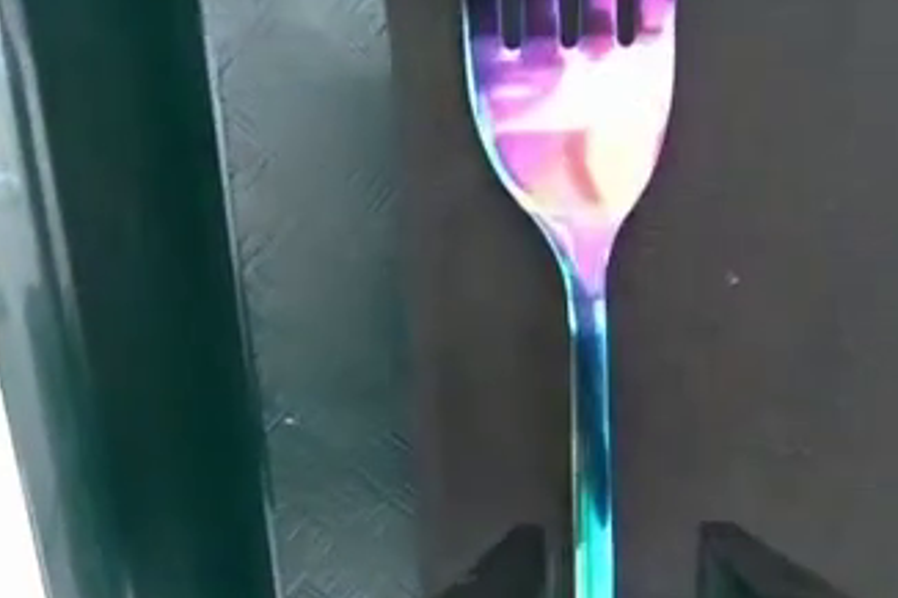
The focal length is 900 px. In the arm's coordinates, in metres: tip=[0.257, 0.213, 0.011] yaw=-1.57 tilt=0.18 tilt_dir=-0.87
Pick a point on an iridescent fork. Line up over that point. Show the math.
Iridescent fork: at (588, 318)
Where the gripper would land: (615, 531)
Offset right in the image ~ -0.004 m
Offset up in the image ~ 0.029 m
Image right, in the arm's axes = (cos(yaw), sin(yaw)) = (cos(-1.57), sin(-1.57)) = (0.001, -1.000)
Image up, in the arm's axes = (-sin(yaw), cos(yaw)) = (1.000, 0.001)
Move = offset right * image right + offset up * image up = -0.004 * (0.001, -1.000) + 0.029 * (1.000, 0.001) = (0.029, 0.004) m
Target = tip + move = (0.257, 0.213) + (0.029, 0.004) = (0.286, 0.217) m
Distance to move = sqrt(0.029**2 + 0.004**2) = 0.029 m
Already lined up (within 0.02 m)? 0.029 >= 0.02, so no
